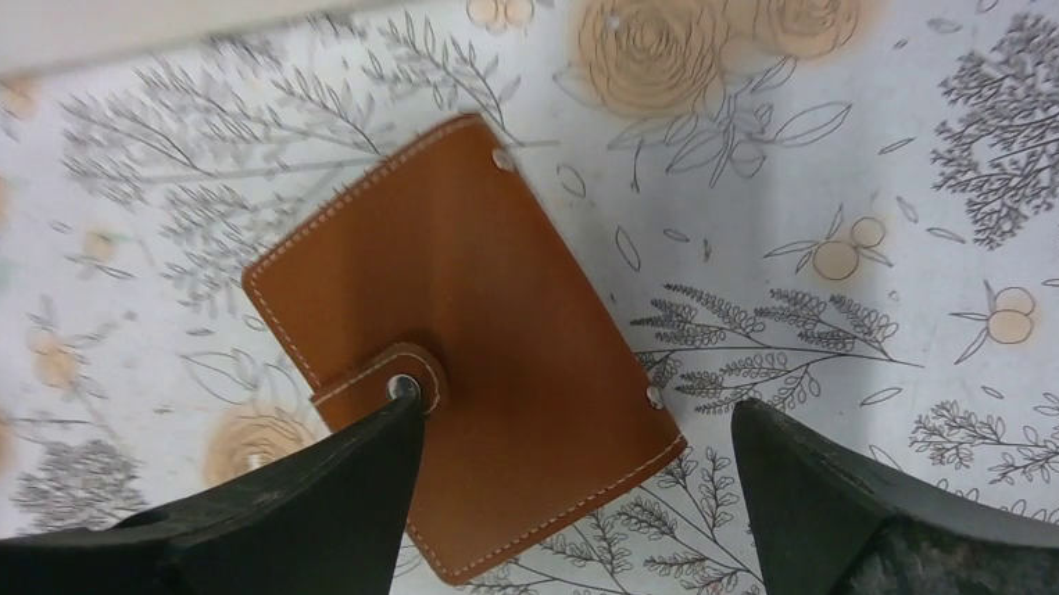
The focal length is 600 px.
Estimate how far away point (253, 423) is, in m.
0.183
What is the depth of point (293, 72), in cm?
17.4
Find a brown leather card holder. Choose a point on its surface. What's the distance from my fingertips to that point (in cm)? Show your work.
Where the fingertips would meet: pixel (577, 413), depth ≈ 14.9 cm
Brown leather card holder: pixel (425, 285), depth ≈ 15.3 cm
Ahead = object depth - fingertip depth = 15.3 - 14.9 = 0.4 cm
Right of the fingertips ≈ -3.9 cm
Down from the fingertips ≈ -3.2 cm
Straight-line distance = √(ahead² + right² + down²) = √(0.4² + (-3.9)² + (-3.2)²) = 5.1 cm
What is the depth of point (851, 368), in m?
0.160
